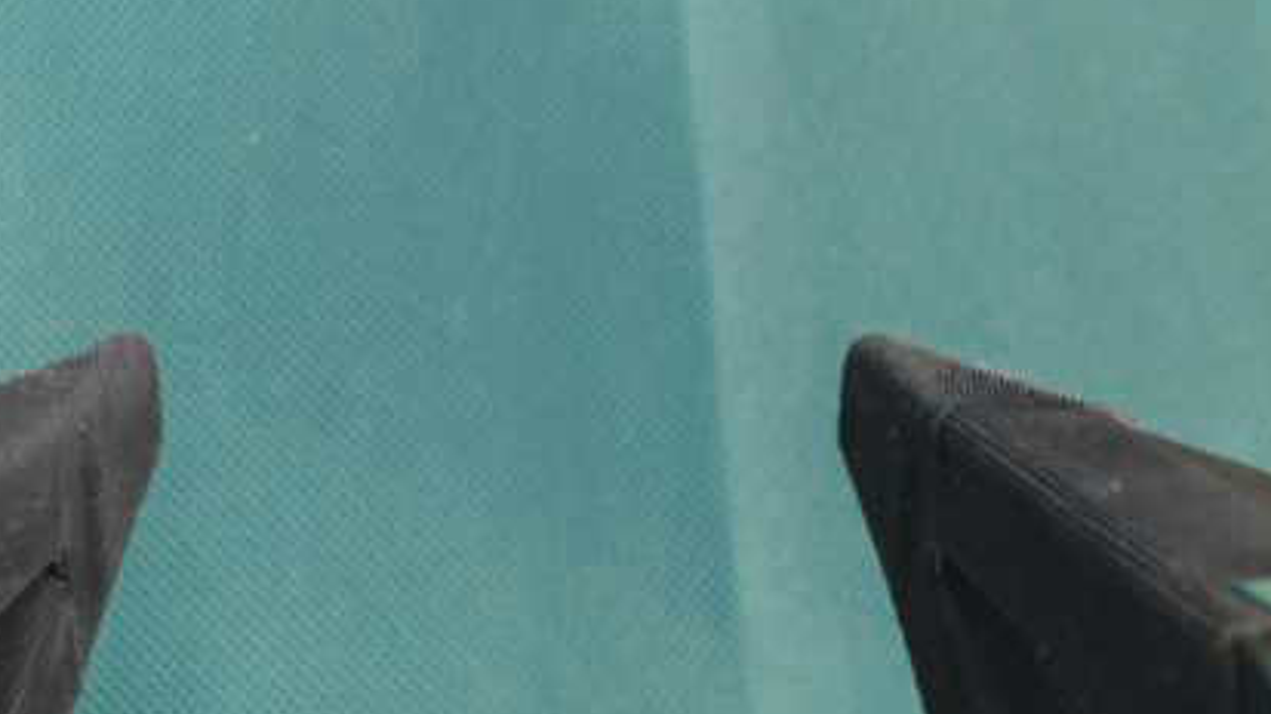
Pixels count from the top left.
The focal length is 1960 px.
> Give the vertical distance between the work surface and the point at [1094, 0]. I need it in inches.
about 0.0 in
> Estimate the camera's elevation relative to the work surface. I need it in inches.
about 9.6 in
